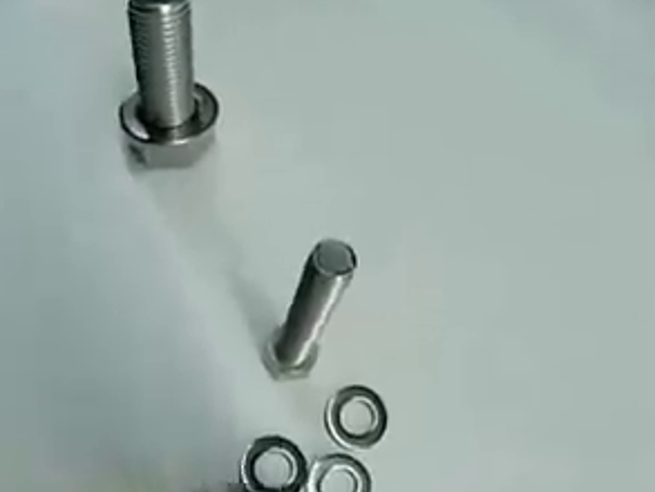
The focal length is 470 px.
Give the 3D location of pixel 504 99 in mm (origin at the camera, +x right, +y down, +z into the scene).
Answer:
(103, -82, 245)

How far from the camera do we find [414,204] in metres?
0.19

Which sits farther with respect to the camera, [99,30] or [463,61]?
[463,61]

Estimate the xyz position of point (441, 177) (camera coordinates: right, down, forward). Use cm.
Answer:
(5.0, -2.9, 19.9)

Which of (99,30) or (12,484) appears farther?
(99,30)

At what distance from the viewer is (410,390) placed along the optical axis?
0.484 feet

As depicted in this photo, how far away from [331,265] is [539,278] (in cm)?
12.8

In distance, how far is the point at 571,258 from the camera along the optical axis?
0.642 ft

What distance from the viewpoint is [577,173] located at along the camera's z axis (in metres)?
0.23

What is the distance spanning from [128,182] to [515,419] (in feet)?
0.54

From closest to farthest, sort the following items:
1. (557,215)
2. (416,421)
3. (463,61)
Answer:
(416,421), (557,215), (463,61)

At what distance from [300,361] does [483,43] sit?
243mm

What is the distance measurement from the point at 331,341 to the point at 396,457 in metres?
0.04

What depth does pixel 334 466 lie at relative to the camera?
0.13 m

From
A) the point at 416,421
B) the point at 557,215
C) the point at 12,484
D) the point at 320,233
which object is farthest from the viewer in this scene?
the point at 557,215

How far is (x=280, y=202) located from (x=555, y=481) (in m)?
0.14

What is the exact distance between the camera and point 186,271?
0.15 m

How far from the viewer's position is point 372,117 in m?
0.21

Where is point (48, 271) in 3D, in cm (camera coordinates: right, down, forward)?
(-9.4, 0.7, 14.0)

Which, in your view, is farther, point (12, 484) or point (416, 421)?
point (416, 421)

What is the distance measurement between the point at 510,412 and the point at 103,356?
0.456 ft

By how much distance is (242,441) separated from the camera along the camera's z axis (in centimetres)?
12.7

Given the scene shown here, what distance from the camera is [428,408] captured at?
146mm
